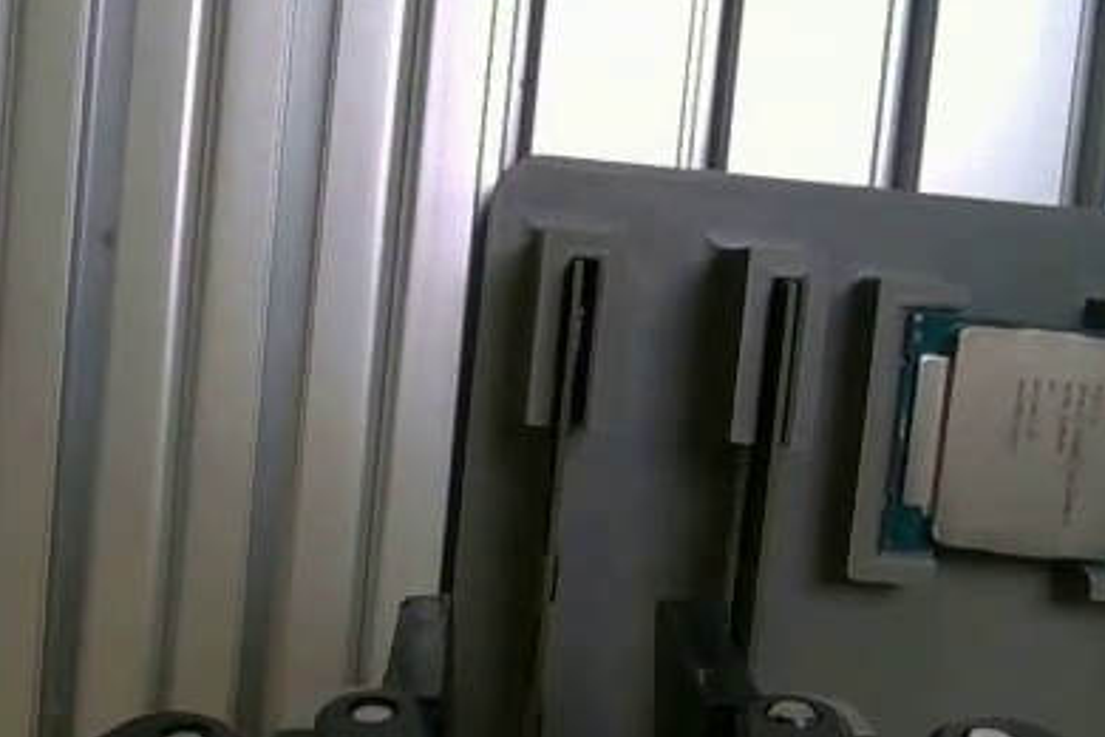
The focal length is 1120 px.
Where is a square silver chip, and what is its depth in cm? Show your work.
Position in the image: (1044, 415)
Endpoints: (1026, 557), (1056, 332)
Size in pixels = sqrt((1056 - 1026)^2 + (557 - 332)^2) = 227 px
True size: about 4.2 cm
Distance from the camera = focal length * true size / size in pixels = 1120 * 4.2 / 227 = 20.7 cm
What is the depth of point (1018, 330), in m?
0.20
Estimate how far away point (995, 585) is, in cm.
22.1
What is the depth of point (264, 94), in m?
0.22
